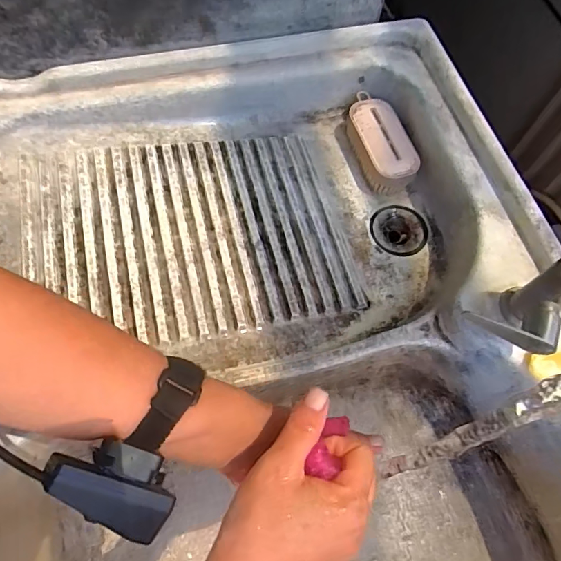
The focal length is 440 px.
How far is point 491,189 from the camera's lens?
470 mm

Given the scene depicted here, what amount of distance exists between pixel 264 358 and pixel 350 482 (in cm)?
19.7

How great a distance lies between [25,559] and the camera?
365mm

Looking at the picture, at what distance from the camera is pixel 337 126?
591 millimetres

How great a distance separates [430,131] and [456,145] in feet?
0.137

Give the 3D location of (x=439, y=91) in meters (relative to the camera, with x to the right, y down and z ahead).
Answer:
(0.190, -0.225, 0.528)

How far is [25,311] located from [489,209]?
430 millimetres

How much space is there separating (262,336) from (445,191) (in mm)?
271

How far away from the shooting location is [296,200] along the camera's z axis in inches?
20.69

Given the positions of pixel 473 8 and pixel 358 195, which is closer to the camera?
pixel 358 195

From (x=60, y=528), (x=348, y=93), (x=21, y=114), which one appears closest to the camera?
(x=60, y=528)

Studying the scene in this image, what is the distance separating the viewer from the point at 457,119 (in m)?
0.505

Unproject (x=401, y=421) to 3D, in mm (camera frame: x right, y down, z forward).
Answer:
(144, 167, 526)

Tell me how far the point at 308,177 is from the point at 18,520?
450mm

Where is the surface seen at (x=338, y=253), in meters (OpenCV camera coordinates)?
(0.066, -0.030, 0.503)

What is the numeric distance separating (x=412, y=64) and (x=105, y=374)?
507mm

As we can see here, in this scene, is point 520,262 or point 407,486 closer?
point 520,262

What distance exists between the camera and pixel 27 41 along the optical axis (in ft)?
1.515

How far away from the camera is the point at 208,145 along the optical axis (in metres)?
0.534

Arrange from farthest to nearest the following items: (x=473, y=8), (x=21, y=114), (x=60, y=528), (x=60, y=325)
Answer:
(x=473, y=8) > (x=21, y=114) > (x=60, y=528) > (x=60, y=325)

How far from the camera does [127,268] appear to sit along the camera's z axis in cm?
44.5

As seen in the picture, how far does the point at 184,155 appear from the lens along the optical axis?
0.520 meters

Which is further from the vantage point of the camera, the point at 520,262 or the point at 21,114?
the point at 21,114
